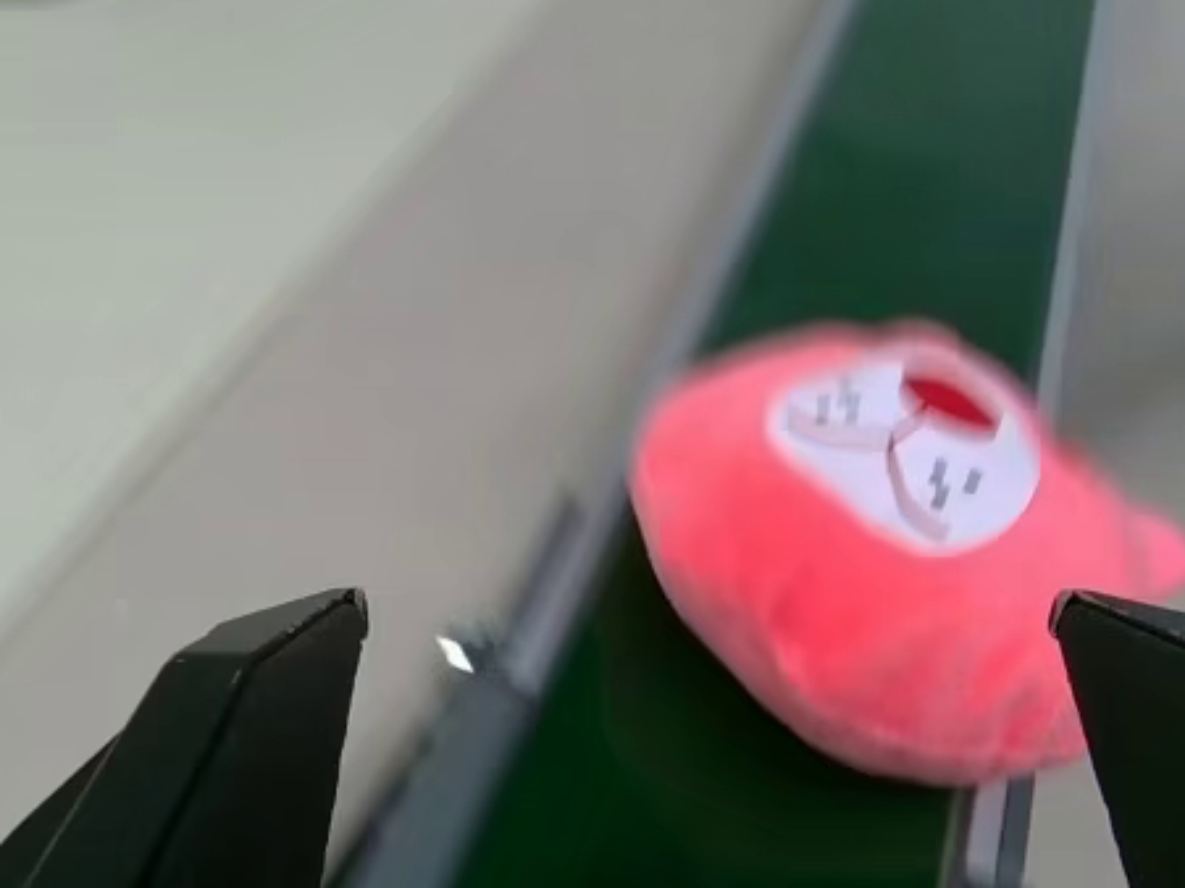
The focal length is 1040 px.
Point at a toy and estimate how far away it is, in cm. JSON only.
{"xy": [899, 545], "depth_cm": 16.0}
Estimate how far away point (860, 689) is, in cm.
16.1
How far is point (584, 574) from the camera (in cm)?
20.2
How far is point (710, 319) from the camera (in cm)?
24.7
